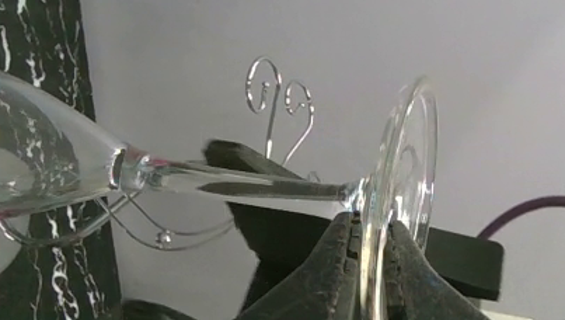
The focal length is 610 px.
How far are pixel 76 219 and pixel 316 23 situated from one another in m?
0.395

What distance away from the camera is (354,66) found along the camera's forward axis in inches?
30.61

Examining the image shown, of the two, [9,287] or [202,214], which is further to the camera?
[202,214]

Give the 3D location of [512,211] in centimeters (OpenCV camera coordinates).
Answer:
(28.6, 6.4, 72.1)

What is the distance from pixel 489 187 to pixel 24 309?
0.558m

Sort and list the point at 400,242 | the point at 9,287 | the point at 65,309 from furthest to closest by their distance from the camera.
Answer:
1. the point at 65,309
2. the point at 9,287
3. the point at 400,242

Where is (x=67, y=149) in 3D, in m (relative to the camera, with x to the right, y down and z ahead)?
(-0.057, -0.003, 0.177)

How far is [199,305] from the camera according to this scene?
0.919 meters

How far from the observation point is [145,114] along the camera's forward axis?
34.46 inches

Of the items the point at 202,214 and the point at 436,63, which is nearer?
the point at 436,63

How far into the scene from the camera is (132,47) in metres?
0.861

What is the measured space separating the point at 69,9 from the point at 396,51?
42.1 centimetres

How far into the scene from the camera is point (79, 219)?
32.46 inches

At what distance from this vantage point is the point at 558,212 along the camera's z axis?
2.314ft

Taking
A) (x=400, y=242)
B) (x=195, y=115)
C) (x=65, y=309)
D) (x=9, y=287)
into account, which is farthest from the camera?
(x=195, y=115)

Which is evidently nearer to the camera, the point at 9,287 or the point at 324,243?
the point at 324,243

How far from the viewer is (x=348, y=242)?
0.120 m

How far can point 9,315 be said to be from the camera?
0.703 m

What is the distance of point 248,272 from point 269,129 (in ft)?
0.701

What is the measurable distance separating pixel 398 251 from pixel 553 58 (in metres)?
0.654

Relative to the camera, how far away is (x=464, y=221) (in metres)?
0.752

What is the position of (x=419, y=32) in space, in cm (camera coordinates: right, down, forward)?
(17.1, -15.7, 73.5)

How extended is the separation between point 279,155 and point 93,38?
0.297 meters
